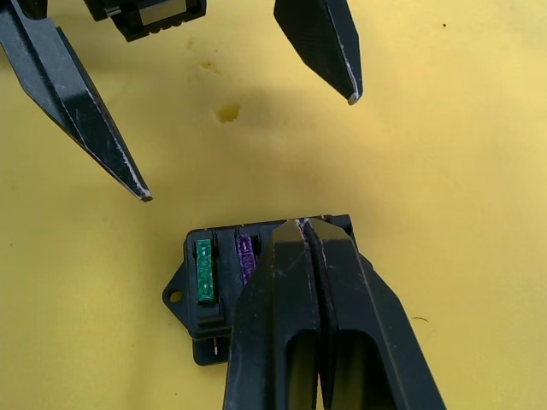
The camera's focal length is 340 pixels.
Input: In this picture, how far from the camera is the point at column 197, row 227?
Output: around 13.9 cm
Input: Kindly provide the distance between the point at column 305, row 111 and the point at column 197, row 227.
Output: around 8.0 cm
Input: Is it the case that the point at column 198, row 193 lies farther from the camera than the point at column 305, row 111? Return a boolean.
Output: false
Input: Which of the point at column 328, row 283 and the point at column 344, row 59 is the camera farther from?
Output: the point at column 344, row 59
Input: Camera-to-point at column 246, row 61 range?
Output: around 17.9 cm
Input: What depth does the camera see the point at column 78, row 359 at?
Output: around 11.6 cm
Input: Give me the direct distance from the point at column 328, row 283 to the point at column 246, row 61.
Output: around 14.7 cm
